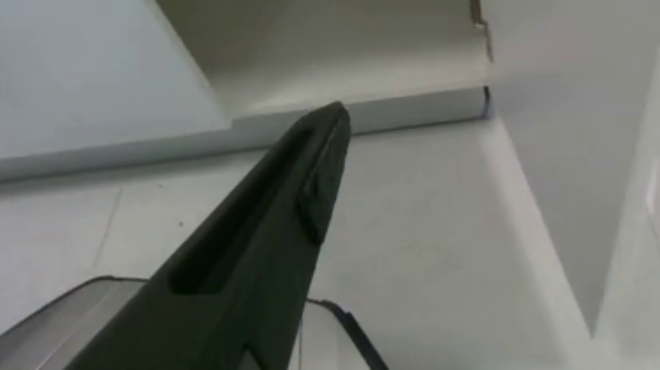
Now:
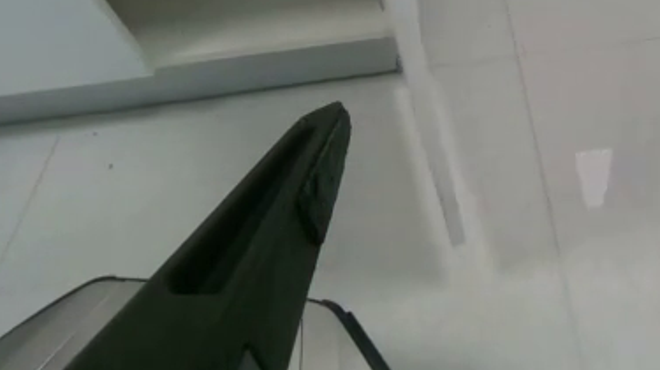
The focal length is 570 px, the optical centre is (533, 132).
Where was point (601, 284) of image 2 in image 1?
out of view
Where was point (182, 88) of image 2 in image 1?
[253, 136]
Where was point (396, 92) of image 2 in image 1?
[484, 140]
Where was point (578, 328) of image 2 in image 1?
out of view
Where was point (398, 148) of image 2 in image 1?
[495, 206]
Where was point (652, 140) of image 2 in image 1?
out of view
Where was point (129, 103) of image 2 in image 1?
[195, 150]
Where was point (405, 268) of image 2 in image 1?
[519, 346]
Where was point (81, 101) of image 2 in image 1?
[144, 149]
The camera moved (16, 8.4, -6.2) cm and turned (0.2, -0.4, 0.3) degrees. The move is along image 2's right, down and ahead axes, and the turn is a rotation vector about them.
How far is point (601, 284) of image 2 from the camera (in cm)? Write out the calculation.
Match in image 1: out of view, so can't triangulate
Estimated depth ≈ 74.2 cm
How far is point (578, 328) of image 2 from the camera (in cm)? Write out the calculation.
Match in image 1: out of view, so can't triangulate
Estimated depth ≈ 71.1 cm
